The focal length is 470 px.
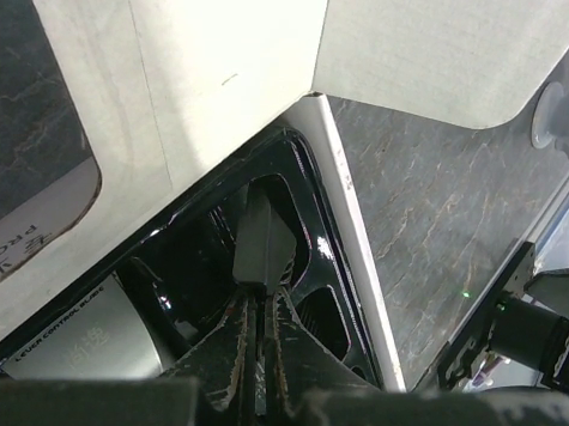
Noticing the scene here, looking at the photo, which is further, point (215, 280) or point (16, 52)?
point (215, 280)

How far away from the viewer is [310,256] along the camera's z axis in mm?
179

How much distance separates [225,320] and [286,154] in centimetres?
6.6

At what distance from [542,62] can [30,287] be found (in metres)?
0.12

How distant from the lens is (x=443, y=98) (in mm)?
121

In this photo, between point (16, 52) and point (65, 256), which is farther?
point (16, 52)

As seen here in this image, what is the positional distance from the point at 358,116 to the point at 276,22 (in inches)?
6.44

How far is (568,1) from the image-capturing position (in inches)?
3.65

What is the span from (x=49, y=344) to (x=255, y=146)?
8.3cm

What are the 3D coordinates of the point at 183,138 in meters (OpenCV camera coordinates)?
(-0.023, -0.017, 0.105)

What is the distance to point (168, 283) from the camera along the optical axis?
151 mm

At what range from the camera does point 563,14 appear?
9.4 centimetres

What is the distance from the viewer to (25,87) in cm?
14.2

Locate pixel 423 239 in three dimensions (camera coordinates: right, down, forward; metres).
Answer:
(0.106, 0.021, 0.361)

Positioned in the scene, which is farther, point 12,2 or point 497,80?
point 12,2

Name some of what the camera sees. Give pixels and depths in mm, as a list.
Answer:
- brush [262, 243]: 131 mm

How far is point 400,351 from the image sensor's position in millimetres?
387

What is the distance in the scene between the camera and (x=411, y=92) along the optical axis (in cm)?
12.5
